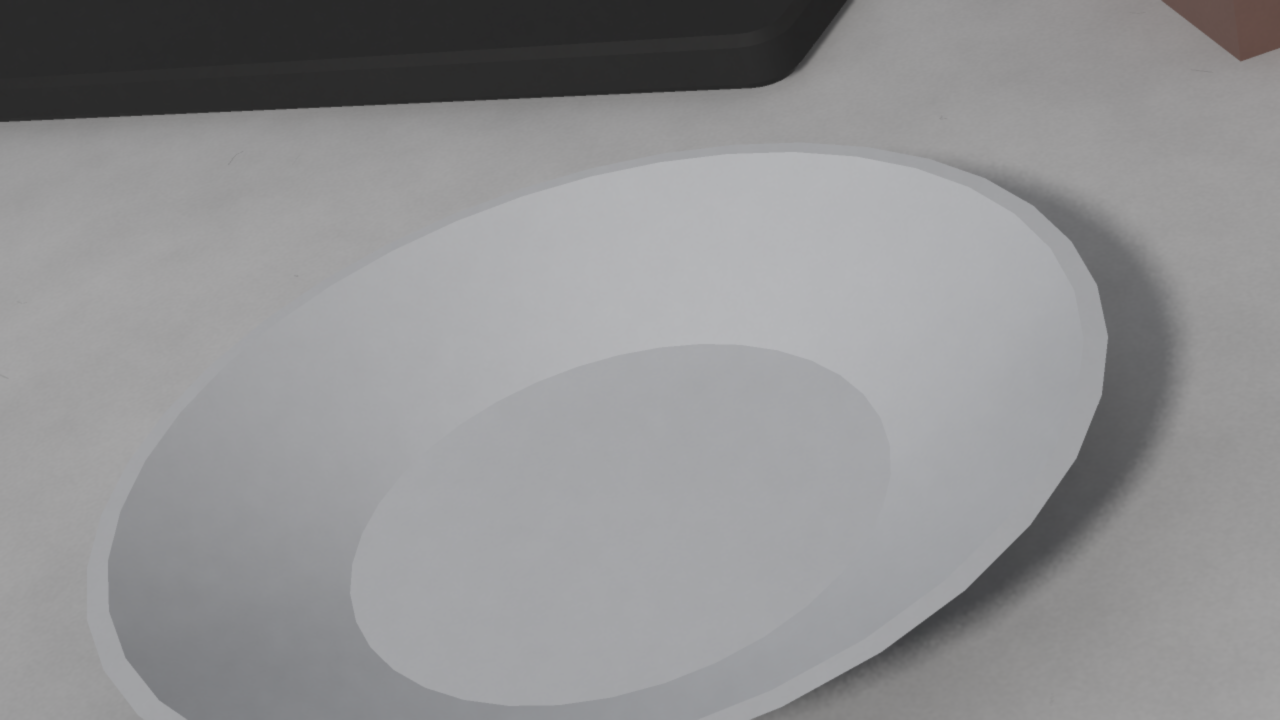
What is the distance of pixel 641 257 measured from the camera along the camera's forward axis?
0.31 m

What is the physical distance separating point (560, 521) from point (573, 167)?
0.12 m

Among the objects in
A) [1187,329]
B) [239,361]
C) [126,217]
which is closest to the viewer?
[1187,329]

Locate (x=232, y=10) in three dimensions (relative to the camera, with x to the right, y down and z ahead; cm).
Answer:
(-10.0, -8.6, 47.2)

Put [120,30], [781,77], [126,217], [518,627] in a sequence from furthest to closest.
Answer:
[120,30], [126,217], [781,77], [518,627]

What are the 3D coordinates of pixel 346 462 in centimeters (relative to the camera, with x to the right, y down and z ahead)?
(-4.5, 1.6, 29.2)

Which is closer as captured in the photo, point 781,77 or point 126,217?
point 781,77

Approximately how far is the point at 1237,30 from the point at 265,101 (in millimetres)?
217

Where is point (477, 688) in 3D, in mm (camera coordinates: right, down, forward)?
(-21, 42, 246)

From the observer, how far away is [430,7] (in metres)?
0.43

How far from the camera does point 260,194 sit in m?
0.41

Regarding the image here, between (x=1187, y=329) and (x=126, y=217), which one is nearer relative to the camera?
(x=1187, y=329)

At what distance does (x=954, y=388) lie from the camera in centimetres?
26.2

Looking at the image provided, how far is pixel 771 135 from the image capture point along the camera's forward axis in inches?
14.28

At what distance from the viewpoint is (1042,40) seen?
14.35 inches

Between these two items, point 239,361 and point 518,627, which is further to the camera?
point 239,361

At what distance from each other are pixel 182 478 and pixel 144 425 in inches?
2.31

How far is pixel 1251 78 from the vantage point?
33.1 cm

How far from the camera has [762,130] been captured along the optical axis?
36.5 cm

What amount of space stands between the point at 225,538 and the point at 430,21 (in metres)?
0.18

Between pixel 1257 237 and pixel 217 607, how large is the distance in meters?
0.16

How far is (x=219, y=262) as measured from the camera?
0.38m

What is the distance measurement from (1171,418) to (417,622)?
10.6 cm
